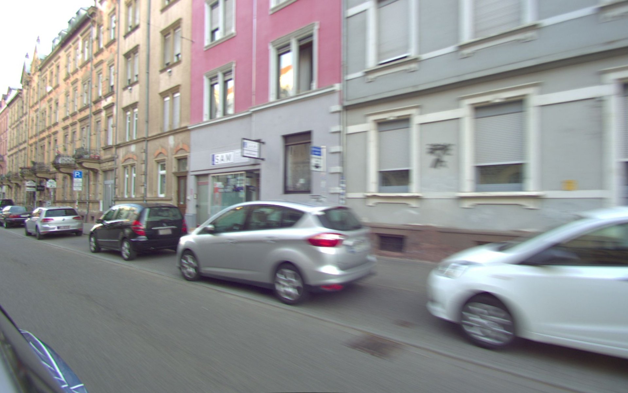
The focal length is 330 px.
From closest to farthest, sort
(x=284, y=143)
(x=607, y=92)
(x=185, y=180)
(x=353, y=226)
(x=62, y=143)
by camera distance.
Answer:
(x=353, y=226)
(x=607, y=92)
(x=284, y=143)
(x=185, y=180)
(x=62, y=143)

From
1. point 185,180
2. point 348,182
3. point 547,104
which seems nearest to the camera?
point 547,104

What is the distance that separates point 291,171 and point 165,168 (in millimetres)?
8567

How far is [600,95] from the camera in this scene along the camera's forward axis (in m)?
6.34

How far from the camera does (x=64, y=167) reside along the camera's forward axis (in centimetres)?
2658

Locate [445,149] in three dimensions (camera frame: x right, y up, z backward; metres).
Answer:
(3.41, 1.12, -8.13)

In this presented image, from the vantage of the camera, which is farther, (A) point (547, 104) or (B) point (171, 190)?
(B) point (171, 190)

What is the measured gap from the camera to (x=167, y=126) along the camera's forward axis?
1770 centimetres

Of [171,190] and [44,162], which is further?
[44,162]

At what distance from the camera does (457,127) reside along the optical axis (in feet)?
26.1

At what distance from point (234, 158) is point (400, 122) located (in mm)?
7175

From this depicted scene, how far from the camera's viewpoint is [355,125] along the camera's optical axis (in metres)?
9.91

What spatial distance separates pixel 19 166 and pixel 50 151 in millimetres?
14882

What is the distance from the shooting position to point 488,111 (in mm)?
7740

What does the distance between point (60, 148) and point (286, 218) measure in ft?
111

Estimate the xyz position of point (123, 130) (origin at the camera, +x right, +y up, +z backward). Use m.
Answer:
(-11.79, 4.02, -20.78)

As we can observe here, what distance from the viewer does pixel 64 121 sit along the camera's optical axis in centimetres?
2938

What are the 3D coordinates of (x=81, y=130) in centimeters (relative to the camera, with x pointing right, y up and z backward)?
(-1863, 517, -2673)

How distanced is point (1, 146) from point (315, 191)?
62.7 m

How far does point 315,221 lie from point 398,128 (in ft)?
17.5

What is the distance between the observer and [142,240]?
29.2 ft

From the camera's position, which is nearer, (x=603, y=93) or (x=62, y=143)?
(x=603, y=93)

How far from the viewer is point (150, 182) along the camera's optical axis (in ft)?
60.3
